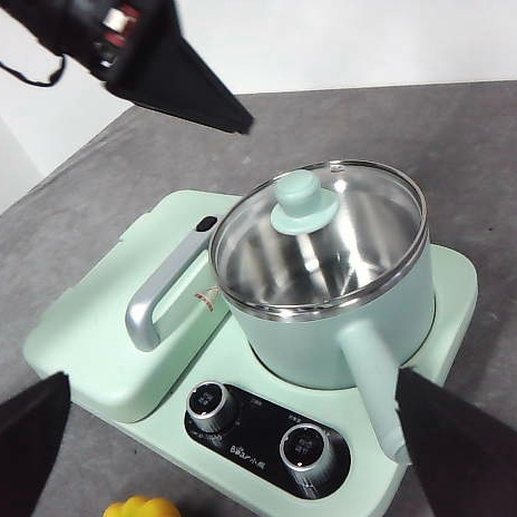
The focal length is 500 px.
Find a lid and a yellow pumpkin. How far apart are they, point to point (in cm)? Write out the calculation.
Lid: pixel (329, 233), depth ≈ 34.6 cm
Yellow pumpkin: pixel (140, 515), depth ≈ 35.3 cm
Difference in the image plane ≈ 23.6 cm
Depth difference = 35.3 - 34.6 = 0.7 cm
Straight-line distance = √(difference in the image plane² + depth difference²) = √(23.6² + 0.7²) = 23.6 cm
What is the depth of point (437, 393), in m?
0.105
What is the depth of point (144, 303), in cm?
40.5
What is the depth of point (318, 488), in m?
0.319
